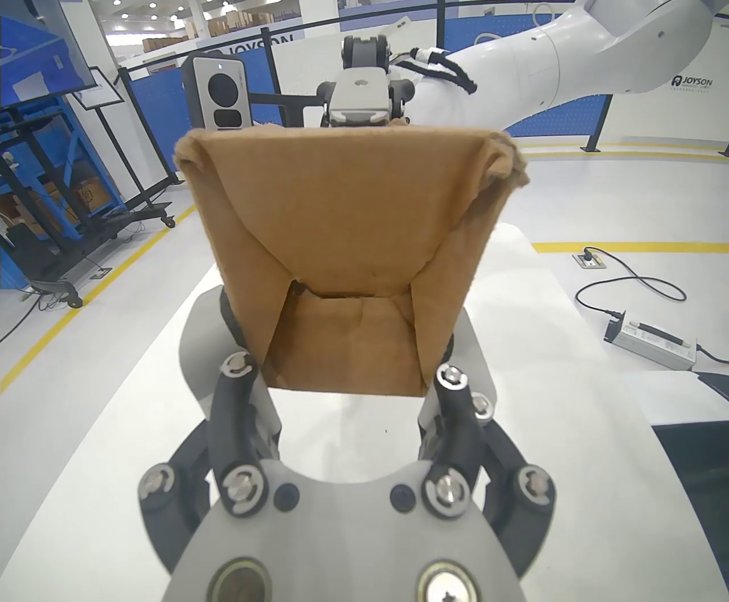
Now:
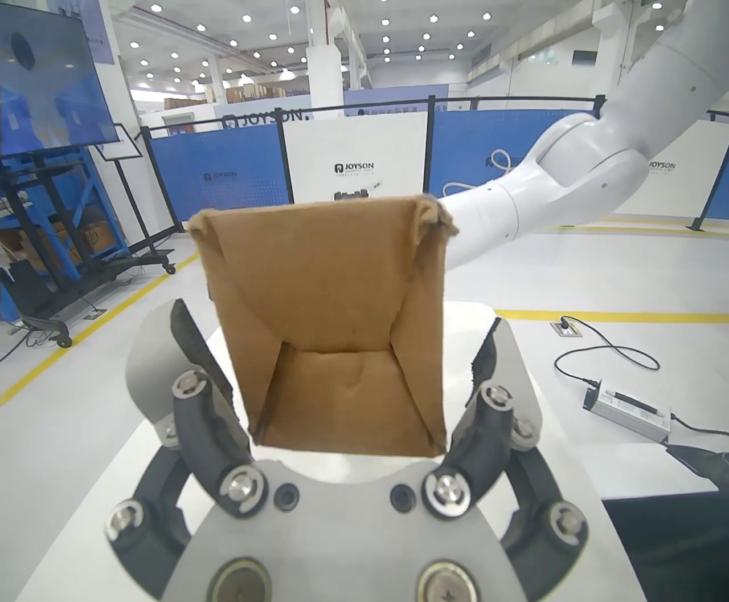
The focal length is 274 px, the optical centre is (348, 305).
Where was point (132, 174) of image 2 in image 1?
[116, 122]
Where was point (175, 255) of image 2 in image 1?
[173, 208]
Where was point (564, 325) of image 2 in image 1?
[587, 256]
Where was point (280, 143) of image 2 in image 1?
[270, 69]
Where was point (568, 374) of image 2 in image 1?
[589, 307]
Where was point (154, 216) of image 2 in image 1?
[146, 167]
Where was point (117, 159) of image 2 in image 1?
[98, 107]
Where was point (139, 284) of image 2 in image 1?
[140, 240]
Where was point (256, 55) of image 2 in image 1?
out of view
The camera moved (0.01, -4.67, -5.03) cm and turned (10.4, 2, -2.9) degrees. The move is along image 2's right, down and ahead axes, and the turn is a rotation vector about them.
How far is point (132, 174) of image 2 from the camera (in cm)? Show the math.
Match in image 1: (116, 122)
Lens distortion: too large to triangulate
Depth by eye ≈ 260.5 cm
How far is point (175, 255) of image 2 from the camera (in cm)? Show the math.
Match in image 1: (173, 208)
Lens distortion: small
Corrected for the turn = (173, 208) rotated by (-10.4, -2, 2.9) degrees = (172, 251)
Parallax in y = 251 - 255 = -4 px, too small to triangulate
Depth by eye ≈ 265.6 cm
